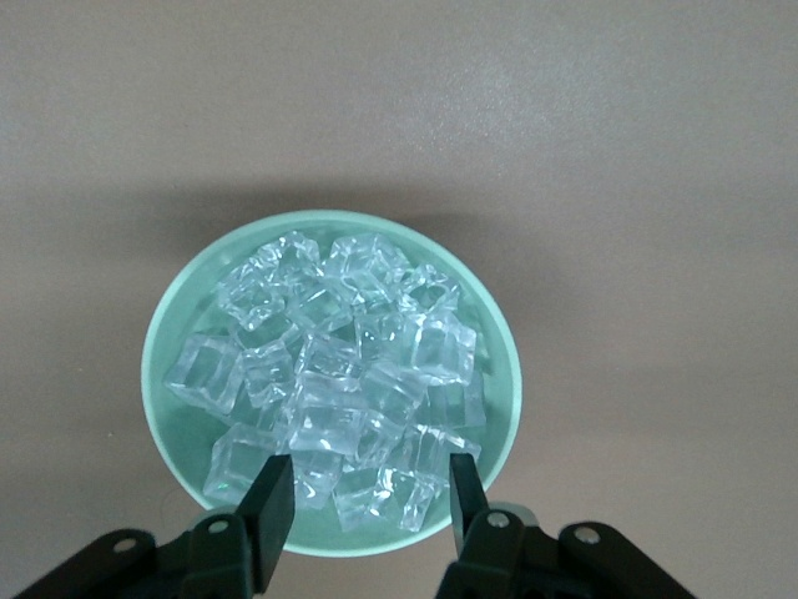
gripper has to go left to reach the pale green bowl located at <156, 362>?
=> Yep
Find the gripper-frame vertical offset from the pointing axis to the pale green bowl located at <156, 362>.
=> 3.7 cm up
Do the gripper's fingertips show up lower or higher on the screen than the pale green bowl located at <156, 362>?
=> Lower
